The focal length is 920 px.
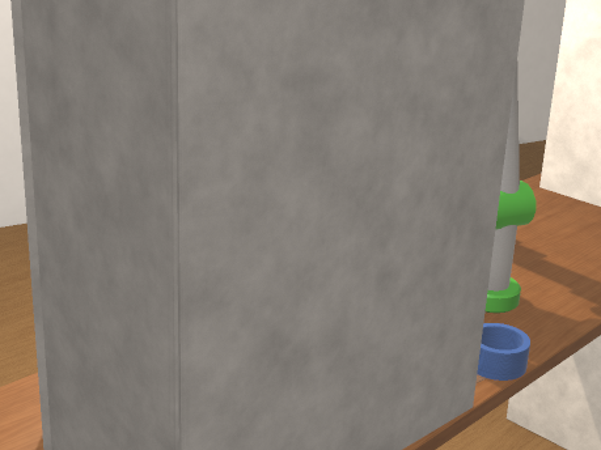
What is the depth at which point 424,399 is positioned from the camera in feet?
4.10

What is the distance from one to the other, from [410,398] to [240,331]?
357mm

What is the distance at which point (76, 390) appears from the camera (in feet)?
3.61

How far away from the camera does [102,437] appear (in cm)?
107.8

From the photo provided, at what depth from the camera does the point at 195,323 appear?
914mm

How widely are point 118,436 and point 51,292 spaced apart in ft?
0.60

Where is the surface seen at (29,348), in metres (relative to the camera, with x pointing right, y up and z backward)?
(-0.796, -0.364, -2.777)

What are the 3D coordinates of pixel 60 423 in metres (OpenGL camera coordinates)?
(-0.293, -0.243, -1.157)

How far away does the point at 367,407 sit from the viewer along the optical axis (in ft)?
3.81

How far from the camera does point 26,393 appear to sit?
1.35 m

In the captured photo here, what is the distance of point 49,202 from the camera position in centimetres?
104.0

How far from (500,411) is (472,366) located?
131.2 centimetres

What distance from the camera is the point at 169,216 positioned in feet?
2.83

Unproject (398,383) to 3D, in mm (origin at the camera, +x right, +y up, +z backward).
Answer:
(128, -206, -1194)

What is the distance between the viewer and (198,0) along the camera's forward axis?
0.80 meters
